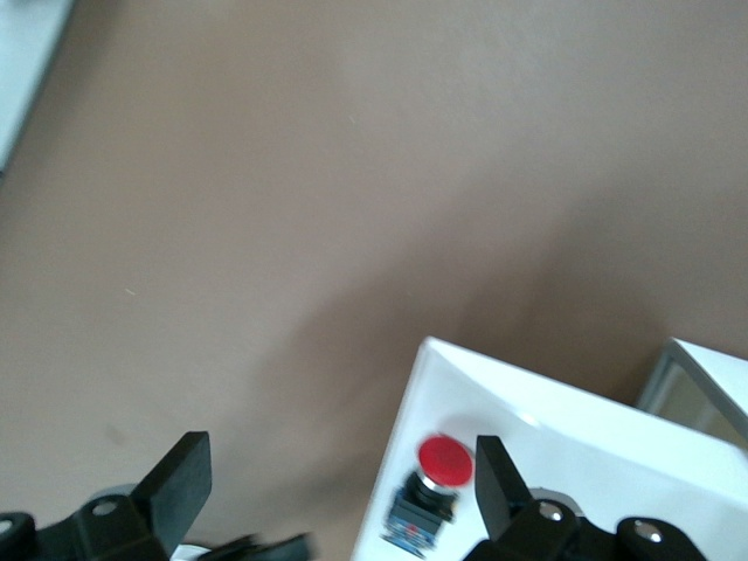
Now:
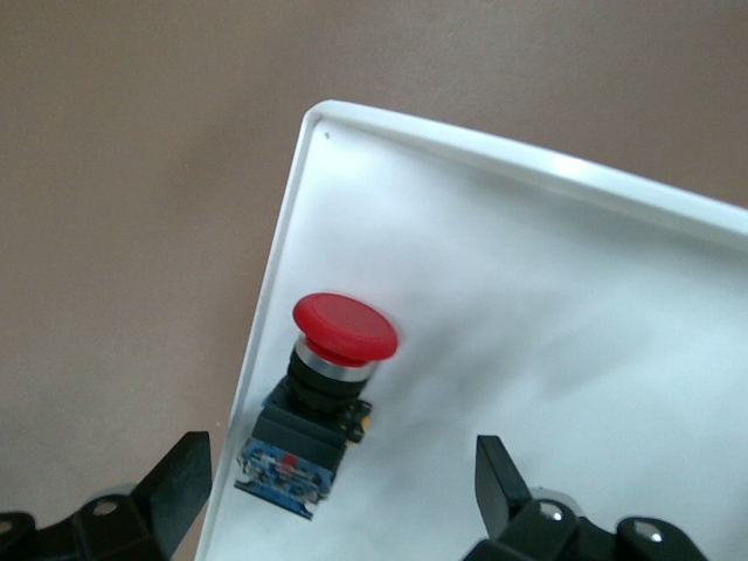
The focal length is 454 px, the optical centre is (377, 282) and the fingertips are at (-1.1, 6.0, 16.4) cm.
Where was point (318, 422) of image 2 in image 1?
[427, 510]
